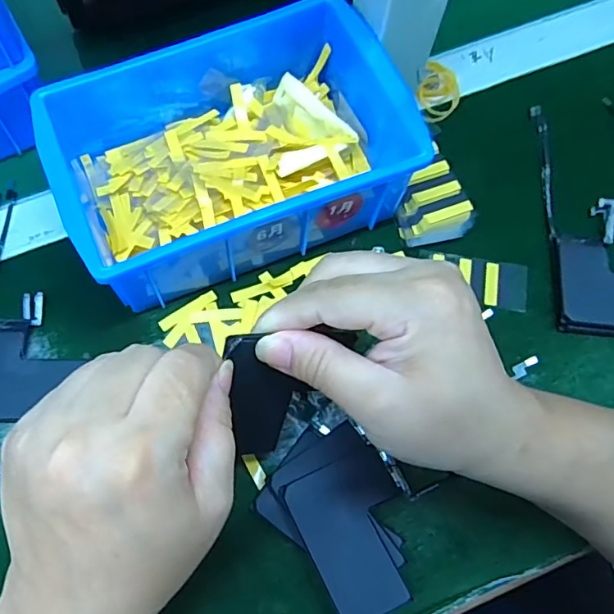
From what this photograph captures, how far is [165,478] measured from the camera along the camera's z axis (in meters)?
0.146

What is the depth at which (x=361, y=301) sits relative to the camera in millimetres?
188

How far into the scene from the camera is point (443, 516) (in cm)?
27.2

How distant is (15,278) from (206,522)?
23.2cm

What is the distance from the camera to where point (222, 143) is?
13.18 inches

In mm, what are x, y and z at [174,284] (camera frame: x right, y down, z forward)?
(-86, -13, 322)

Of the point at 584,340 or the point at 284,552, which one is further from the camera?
the point at 584,340

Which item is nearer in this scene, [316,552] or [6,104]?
[316,552]

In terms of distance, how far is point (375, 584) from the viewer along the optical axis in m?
0.240

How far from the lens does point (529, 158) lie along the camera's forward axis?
0.382 metres

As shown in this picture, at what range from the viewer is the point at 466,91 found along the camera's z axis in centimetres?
40.7

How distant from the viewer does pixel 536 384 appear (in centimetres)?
31.2

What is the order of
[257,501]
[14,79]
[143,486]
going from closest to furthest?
[143,486]
[257,501]
[14,79]

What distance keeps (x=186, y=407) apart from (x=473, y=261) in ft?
0.799

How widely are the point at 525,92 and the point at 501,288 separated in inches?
6.32

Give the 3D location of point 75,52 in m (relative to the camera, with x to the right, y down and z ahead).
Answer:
(-0.194, -0.206, 0.434)

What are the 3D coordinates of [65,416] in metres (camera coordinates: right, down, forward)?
(-0.077, 0.035, 0.150)

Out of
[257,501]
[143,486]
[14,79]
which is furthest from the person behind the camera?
[14,79]

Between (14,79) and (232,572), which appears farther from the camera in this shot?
(14,79)

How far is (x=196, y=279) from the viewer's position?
324 millimetres

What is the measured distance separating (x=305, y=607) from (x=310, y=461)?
7.4 centimetres

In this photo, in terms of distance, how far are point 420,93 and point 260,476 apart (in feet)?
0.963

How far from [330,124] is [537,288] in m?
0.166
